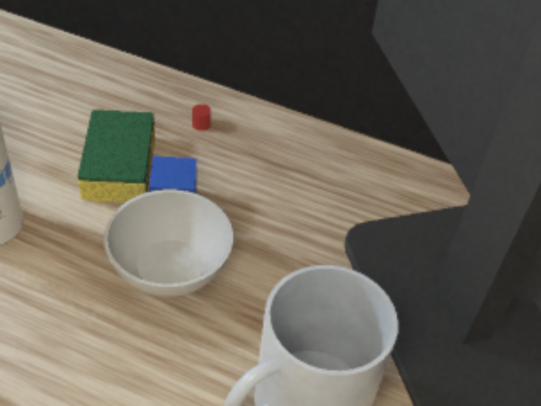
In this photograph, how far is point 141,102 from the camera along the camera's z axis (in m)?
0.775

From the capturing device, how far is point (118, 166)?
66.8 centimetres

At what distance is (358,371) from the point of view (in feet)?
1.512

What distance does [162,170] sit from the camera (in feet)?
2.163

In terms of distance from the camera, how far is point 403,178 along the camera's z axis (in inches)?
28.70

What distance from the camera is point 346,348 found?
0.568 m

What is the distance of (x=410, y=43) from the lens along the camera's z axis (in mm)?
669

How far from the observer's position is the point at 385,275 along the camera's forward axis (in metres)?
0.635

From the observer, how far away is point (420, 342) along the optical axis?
0.592 metres
